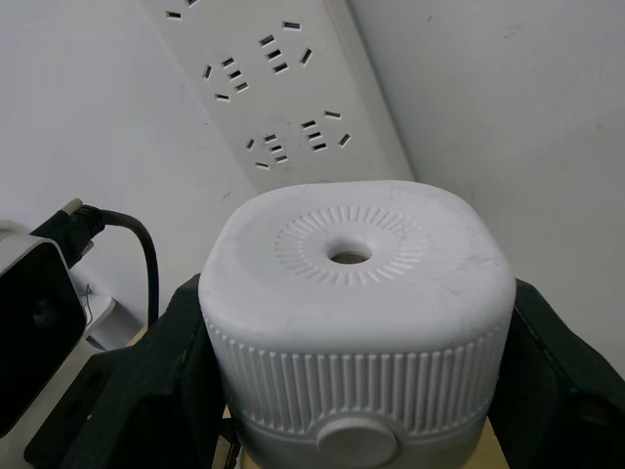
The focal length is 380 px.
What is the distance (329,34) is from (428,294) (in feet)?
0.44

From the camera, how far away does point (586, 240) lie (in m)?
0.19

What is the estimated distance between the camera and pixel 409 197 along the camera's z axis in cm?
8.9

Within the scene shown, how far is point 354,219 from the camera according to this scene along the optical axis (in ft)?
0.28

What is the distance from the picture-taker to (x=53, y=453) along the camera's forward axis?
0.343 ft

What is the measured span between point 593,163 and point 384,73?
10.0 centimetres

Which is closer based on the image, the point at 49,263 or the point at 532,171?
the point at 49,263

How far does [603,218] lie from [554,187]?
0.088ft

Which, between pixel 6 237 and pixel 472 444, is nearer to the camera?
pixel 472 444

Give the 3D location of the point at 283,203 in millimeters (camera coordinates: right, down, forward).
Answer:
(-7, -8, 90)

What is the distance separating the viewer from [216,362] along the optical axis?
7.0 centimetres

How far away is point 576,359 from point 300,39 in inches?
5.98

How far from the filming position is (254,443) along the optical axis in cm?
7.1

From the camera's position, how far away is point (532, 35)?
143 mm

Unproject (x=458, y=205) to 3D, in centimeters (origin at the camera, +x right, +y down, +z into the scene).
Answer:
(3.2, -0.7, 8.5)

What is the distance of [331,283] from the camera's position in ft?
0.21

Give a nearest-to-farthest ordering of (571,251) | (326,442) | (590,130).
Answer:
1. (326,442)
2. (590,130)
3. (571,251)

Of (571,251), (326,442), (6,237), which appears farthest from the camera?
(571,251)

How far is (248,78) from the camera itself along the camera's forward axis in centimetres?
18.2

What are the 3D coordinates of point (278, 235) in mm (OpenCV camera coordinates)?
(-7, 0, 79)

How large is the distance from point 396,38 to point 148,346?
6.34 inches

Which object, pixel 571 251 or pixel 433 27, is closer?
pixel 433 27

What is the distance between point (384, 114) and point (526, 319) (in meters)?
0.13
